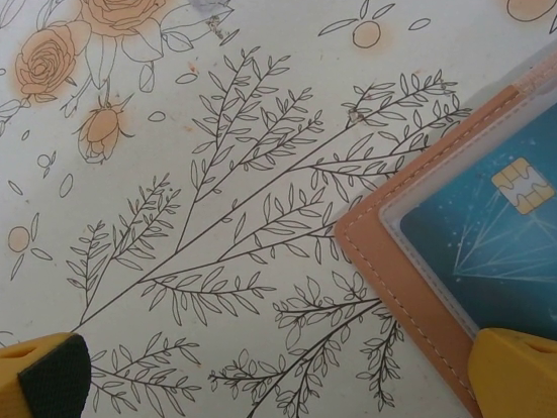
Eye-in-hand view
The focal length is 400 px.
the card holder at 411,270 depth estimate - 0.10 meters
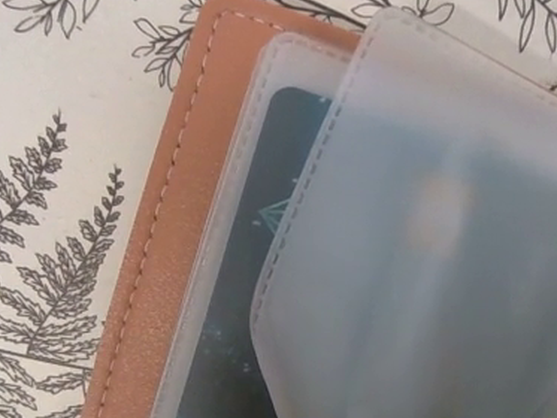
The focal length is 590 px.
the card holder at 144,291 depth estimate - 0.10 meters
